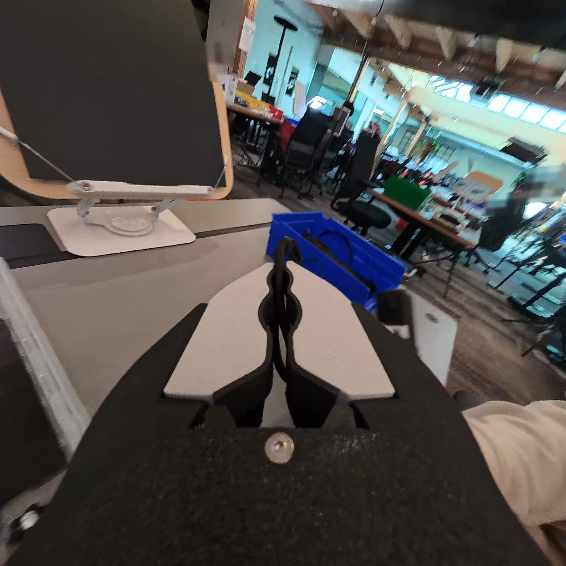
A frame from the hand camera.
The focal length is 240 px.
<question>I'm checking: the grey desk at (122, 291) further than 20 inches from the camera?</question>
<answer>No</answer>
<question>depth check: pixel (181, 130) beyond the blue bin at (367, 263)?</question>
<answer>No</answer>
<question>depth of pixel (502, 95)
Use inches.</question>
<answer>Approx. 192.5 inches</answer>
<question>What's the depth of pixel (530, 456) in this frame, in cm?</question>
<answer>Approx. 27.7 centimeters</answer>
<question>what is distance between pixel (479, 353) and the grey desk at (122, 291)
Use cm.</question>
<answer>Approx. 240.9 centimeters</answer>
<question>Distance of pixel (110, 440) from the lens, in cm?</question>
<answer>Approx. 5.4 centimeters</answer>
